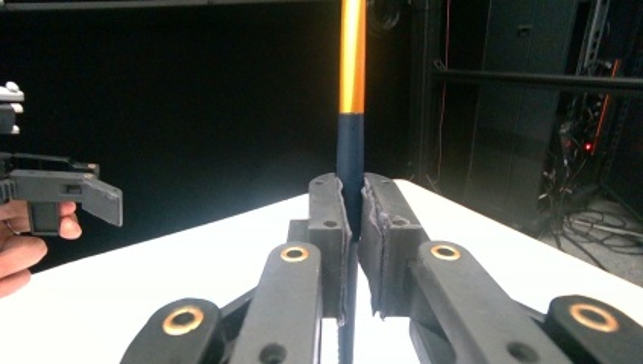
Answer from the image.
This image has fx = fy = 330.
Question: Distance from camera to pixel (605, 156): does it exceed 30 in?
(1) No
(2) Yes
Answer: 2

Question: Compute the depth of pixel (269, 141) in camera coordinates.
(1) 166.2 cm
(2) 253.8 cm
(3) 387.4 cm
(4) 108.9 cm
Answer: 4

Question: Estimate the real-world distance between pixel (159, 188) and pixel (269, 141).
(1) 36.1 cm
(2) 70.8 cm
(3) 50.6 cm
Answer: 1

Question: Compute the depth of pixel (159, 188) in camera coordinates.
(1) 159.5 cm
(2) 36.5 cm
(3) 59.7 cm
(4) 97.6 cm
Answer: 4

